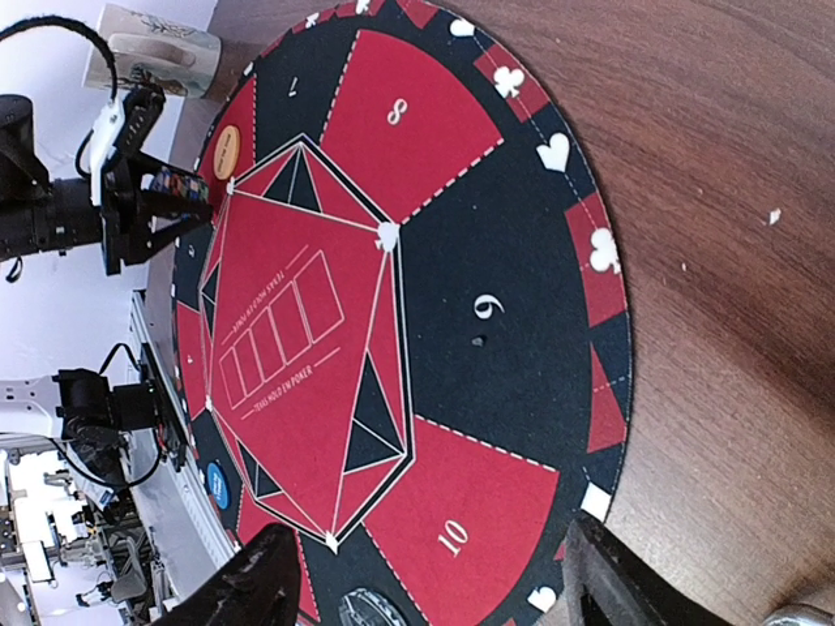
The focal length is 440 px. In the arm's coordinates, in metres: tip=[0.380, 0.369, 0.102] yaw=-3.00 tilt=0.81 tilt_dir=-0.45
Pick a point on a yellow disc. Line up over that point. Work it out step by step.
Yellow disc: pixel (227, 150)
Where the gripper would land: (576, 452)
Error right in the picture ≈ -0.288 m
Error up in the picture ≈ 0.198 m
Picture right, in the arm's axes = (cos(yaw), sin(yaw)) = (cos(-3.00), sin(-3.00)) = (-0.990, -0.141)
Picture up, in the arm's axes = (-sin(yaw), cos(yaw)) = (0.141, -0.990)
Move = error right × picture right + error up × picture up = -0.288 × (-0.990, -0.141) + 0.198 × (0.141, -0.990) = (0.313, -0.155) m
Goal = tip + move = (0.380, 0.369) + (0.313, -0.155) = (0.693, 0.214) m
Length of the move = √(0.313² + (-0.155)²) = 0.349 m
Already lined up (within 0.02 m)? 0.349 ≥ 0.02, so no
